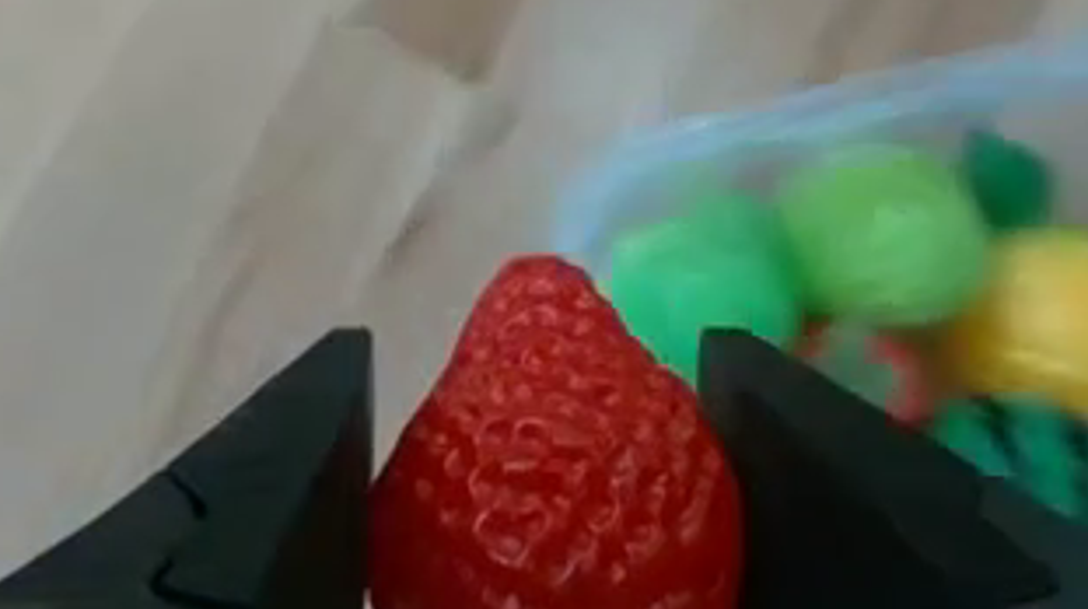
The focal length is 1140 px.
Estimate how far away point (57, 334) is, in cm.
31.1
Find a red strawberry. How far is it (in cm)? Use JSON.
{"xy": [557, 495], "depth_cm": 8.8}
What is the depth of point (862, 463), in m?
0.077
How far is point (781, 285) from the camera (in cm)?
26.9
